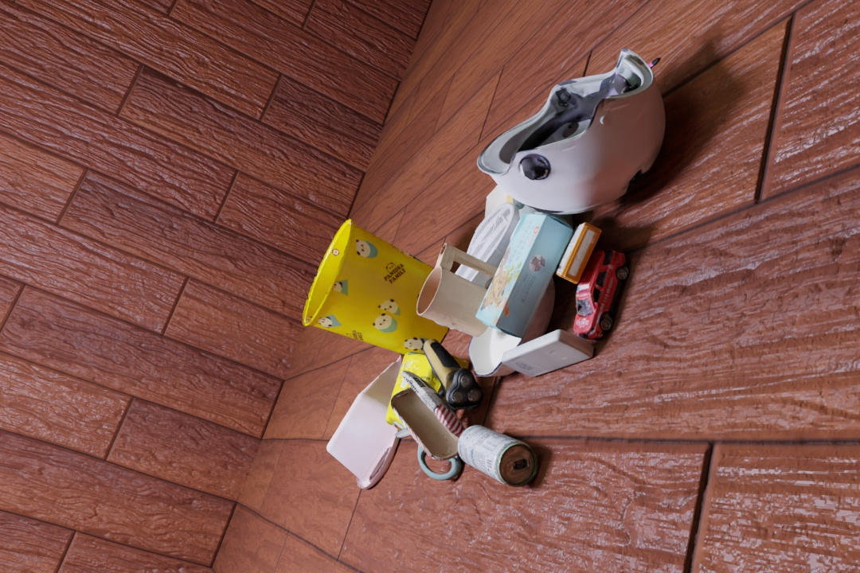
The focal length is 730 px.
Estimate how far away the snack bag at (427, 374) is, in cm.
133.8
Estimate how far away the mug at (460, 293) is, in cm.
116.0
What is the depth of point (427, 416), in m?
1.10
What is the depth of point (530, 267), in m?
1.01
